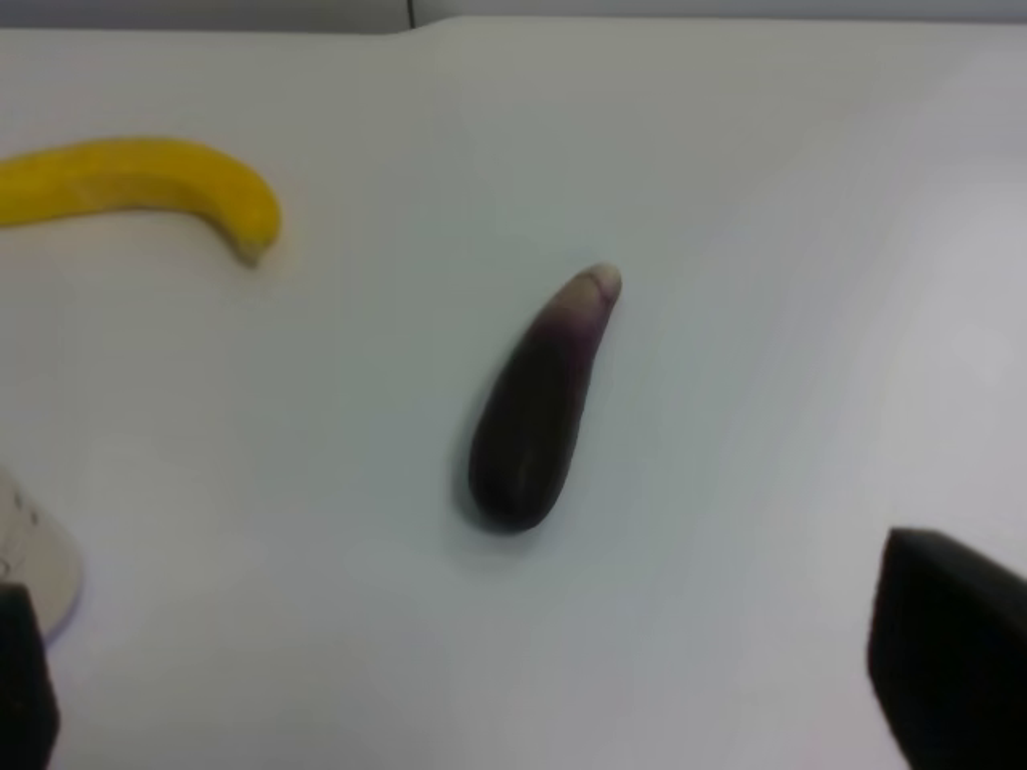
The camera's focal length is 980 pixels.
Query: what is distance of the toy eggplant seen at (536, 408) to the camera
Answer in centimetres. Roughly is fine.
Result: 41 centimetres.
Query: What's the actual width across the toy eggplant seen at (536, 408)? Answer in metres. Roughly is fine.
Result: 0.04 metres.
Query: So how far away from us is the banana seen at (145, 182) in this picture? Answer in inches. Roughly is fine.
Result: 20 inches.
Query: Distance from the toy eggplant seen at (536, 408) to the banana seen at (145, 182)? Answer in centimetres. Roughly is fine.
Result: 25 centimetres.
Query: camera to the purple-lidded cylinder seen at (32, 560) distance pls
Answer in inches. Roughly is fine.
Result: 14 inches.
